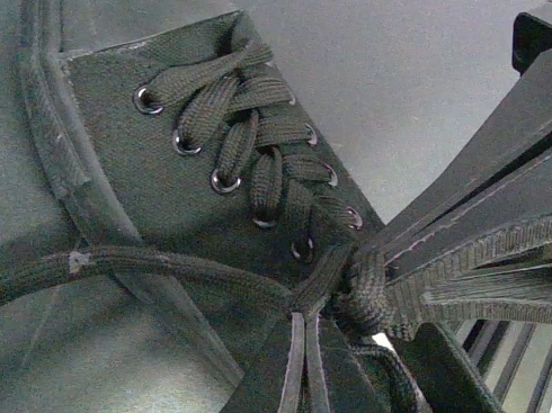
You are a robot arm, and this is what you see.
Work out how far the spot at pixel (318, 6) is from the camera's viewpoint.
25.6 centimetres
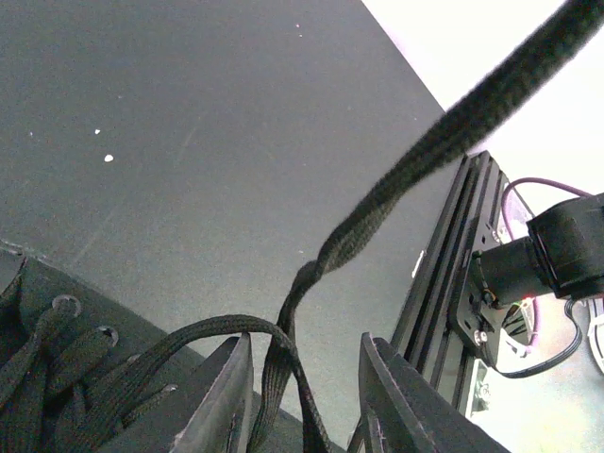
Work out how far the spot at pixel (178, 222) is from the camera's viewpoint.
22.0 centimetres
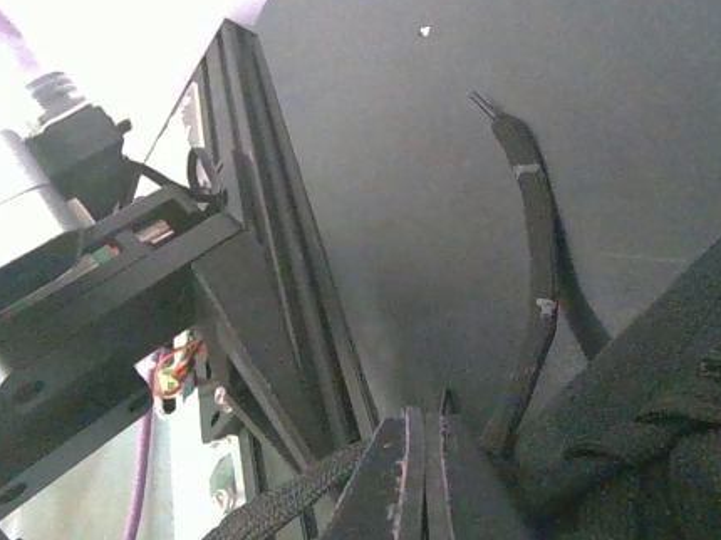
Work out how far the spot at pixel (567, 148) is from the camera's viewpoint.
21.3 centimetres
